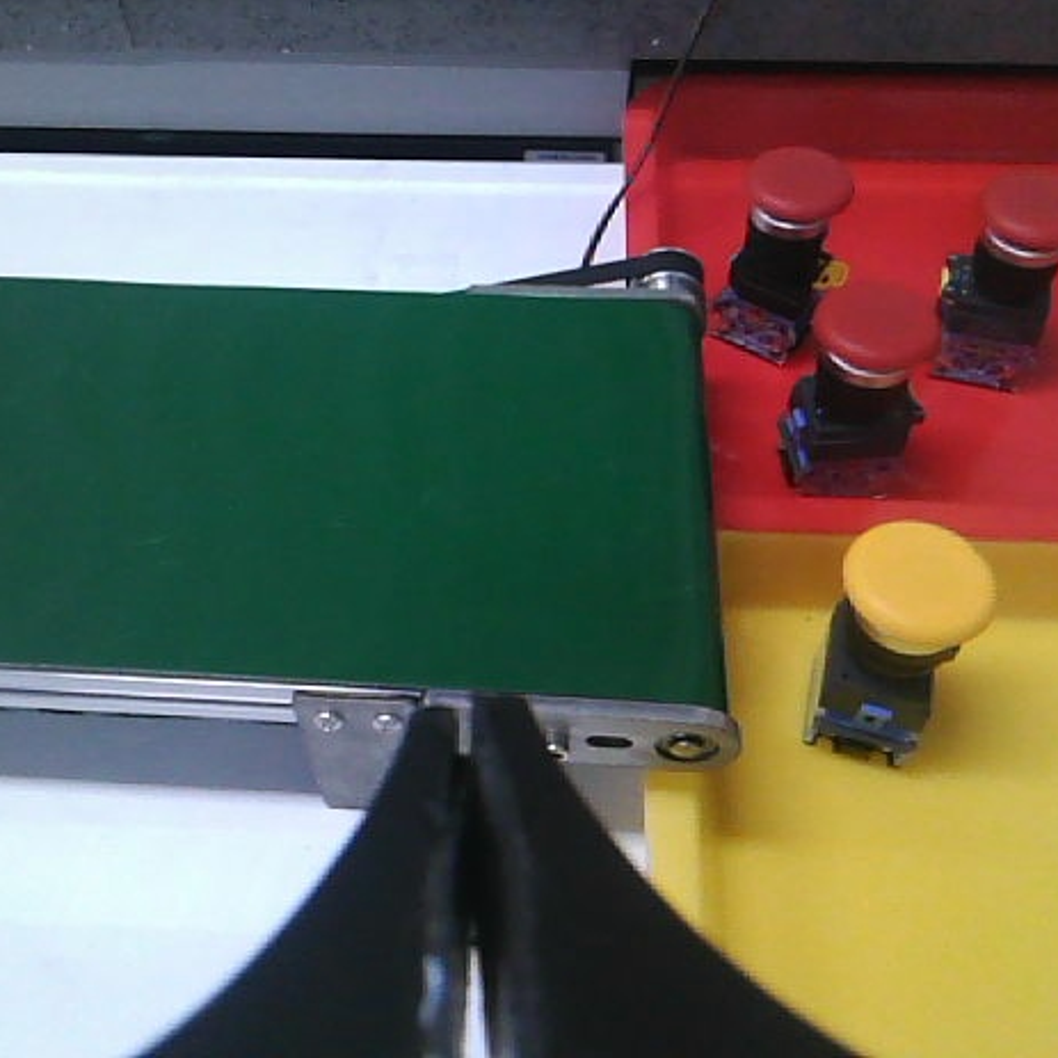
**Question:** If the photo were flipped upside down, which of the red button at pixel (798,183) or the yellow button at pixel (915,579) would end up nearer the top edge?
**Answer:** the yellow button

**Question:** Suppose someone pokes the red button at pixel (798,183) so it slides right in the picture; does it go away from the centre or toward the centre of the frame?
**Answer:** away from the centre

